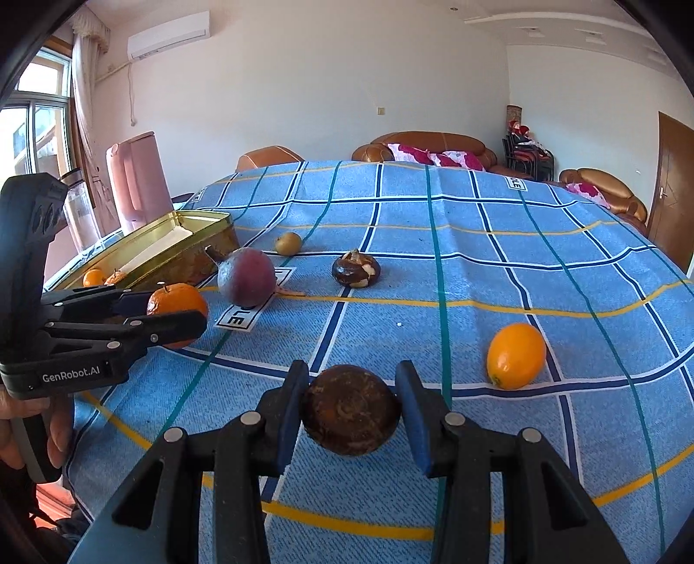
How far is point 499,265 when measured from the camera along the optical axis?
0.241 meters

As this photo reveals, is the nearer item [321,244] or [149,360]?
[149,360]

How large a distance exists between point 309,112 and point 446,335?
2.726 meters

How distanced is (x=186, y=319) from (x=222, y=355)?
0.140ft

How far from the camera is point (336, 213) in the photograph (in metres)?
0.376

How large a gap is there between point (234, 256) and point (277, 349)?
3.20 inches

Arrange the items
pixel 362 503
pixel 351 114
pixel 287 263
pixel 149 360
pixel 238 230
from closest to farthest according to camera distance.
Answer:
1. pixel 362 503
2. pixel 149 360
3. pixel 287 263
4. pixel 238 230
5. pixel 351 114

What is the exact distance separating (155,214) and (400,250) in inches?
19.86

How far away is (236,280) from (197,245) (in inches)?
3.93

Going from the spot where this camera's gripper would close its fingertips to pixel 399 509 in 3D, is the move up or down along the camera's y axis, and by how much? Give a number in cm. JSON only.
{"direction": "down", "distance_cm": 5.4}

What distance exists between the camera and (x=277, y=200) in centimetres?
42.5

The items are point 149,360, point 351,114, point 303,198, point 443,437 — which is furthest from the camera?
point 351,114

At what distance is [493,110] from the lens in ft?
9.283

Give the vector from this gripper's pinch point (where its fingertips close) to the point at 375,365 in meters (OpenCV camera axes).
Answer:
(0.014, 0.003, 0.026)

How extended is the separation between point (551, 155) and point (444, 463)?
4.382 m

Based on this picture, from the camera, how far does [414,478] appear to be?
0.098 m

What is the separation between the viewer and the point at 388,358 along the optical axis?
0.521 ft

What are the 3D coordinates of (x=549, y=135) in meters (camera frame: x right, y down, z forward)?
(2.955, -2.418, 2.535)

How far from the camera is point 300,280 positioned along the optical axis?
0.794 ft

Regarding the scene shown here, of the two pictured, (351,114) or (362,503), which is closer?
(362,503)

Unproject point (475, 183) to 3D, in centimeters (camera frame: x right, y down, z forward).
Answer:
(19.8, -18.2, 36.0)

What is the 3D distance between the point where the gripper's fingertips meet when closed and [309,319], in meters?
0.075

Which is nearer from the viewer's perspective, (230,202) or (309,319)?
(309,319)

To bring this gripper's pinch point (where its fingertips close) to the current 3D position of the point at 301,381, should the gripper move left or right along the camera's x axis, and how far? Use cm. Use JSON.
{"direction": "left", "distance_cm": 2.1}

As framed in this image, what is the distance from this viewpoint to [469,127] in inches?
111.93

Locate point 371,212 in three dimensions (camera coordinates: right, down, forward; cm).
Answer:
(3.1, -12.3, 36.8)

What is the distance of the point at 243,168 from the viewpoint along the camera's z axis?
4.684ft
